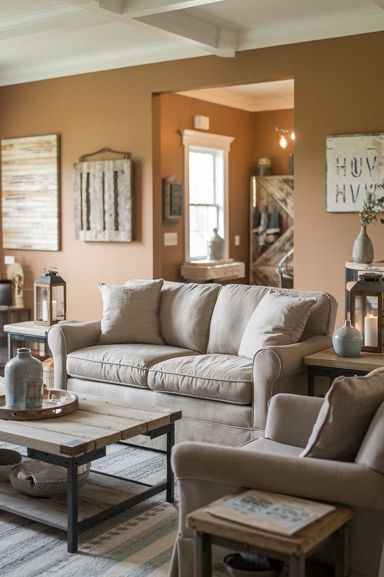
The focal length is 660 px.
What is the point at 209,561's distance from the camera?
195 cm

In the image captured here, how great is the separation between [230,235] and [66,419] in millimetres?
5605

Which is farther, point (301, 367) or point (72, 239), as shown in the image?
point (72, 239)

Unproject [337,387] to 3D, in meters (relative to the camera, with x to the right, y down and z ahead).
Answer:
(0.46, 0.31, 2.10)

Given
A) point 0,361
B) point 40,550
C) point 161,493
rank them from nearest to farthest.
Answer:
point 40,550, point 161,493, point 0,361

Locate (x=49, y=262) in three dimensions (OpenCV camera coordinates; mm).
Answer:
(-1562, -285, 7273)

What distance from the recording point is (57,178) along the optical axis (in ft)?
23.3

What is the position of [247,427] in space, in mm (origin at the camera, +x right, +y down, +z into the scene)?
(292, 729, 3467)

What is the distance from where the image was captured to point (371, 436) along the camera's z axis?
80.5 inches

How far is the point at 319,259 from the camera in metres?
5.62

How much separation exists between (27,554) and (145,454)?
4.17 feet

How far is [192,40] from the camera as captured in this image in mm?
5371

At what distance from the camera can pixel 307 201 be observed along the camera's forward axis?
5.63 meters

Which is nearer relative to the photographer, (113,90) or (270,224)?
(113,90)

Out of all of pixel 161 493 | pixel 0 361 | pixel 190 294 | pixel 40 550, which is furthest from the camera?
pixel 0 361

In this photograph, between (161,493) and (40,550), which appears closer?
(40,550)

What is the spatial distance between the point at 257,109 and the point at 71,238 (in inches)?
126

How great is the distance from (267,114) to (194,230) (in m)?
1.97

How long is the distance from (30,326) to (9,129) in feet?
11.0

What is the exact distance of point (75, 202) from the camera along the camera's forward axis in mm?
6930

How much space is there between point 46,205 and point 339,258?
3.35 meters

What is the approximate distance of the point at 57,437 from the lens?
276 cm

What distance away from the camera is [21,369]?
306 cm
